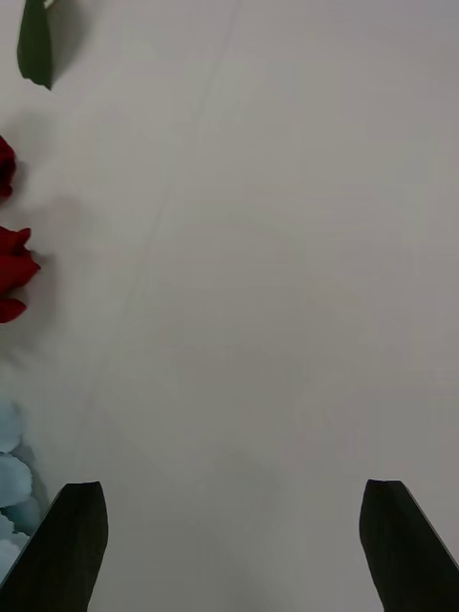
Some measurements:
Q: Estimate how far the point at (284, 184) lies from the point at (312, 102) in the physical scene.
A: Approximately 5.0 cm.
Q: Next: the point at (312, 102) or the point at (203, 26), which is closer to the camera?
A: The point at (312, 102).
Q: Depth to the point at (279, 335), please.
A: Approximately 18.5 cm.
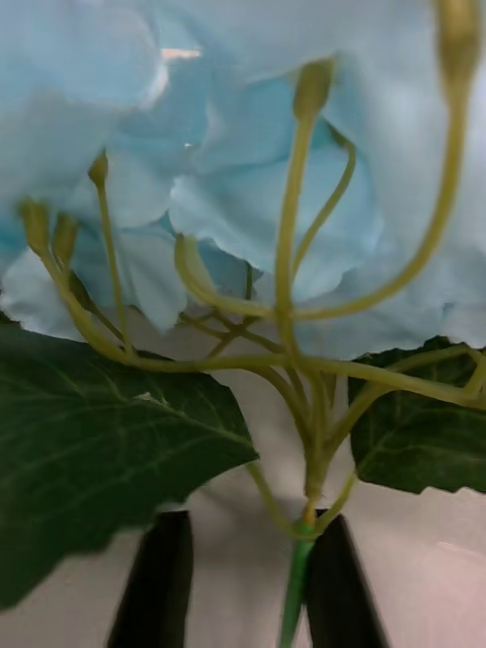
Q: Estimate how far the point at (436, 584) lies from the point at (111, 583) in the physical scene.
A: Approximately 8.4 cm.
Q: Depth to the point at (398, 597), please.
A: Approximately 9.9 cm.
